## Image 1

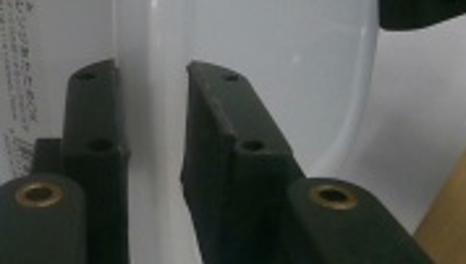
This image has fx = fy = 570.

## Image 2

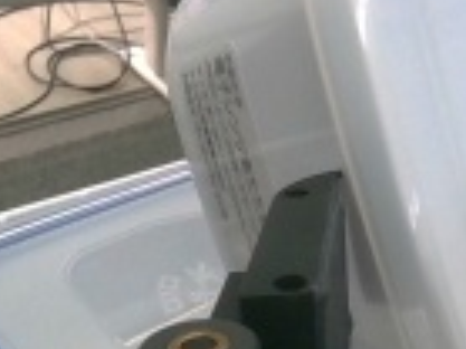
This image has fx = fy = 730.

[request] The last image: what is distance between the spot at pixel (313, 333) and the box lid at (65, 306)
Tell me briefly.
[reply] approx 11.7 centimeters
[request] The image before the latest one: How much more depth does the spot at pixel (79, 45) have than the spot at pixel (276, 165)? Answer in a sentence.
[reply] That's about 4.3 centimeters.
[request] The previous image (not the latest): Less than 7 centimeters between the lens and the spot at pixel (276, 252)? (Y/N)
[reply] N
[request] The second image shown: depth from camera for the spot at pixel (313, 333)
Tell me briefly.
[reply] About 8.2 centimeters.
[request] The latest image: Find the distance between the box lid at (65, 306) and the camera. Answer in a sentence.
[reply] The box lid at (65, 306) sits about 18.8 centimeters away.
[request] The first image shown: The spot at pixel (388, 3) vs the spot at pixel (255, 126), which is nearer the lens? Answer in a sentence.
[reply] The spot at pixel (255, 126) is closer.
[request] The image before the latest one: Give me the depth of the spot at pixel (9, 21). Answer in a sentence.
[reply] I'd estimate 14.5 centimeters.
